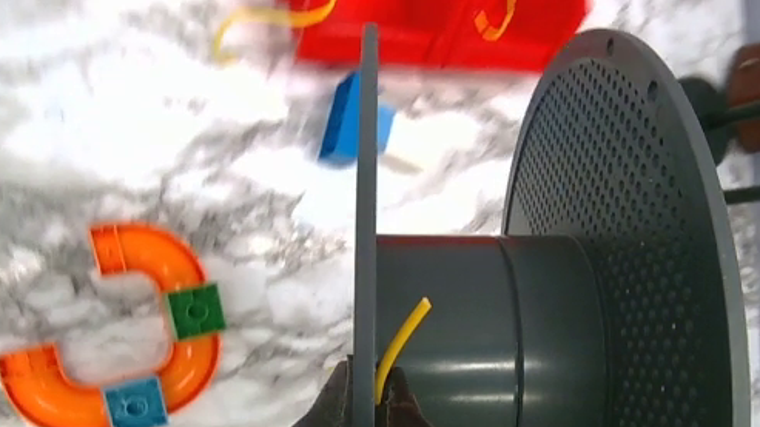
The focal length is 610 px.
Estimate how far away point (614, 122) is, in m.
0.152
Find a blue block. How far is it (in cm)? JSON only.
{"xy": [134, 401], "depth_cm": 36.2}
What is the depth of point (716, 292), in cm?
11.2
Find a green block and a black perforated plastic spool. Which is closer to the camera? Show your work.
Green block: at (196, 312), depth ≈ 38.0 cm
Black perforated plastic spool: at (614, 168), depth ≈ 15.2 cm
Depths: 15.2 < 38.0
Closer: black perforated plastic spool
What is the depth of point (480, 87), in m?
0.533
